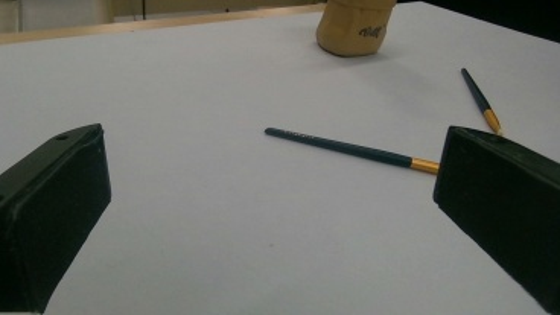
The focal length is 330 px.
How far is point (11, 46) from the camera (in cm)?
35.9
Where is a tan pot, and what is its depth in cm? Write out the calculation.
Location: (352, 26)
Endpoints: (326, 7), (385, 27)
Apparent span = √((385 − 326)² + (27 − 7)²) = 62 px
Actual span ≈ 7.4 cm
Depth = focal length × actual span / apparent span = 330 × 7.4 / 62 = 39.4 cm
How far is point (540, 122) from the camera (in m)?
0.314
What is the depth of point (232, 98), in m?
0.306
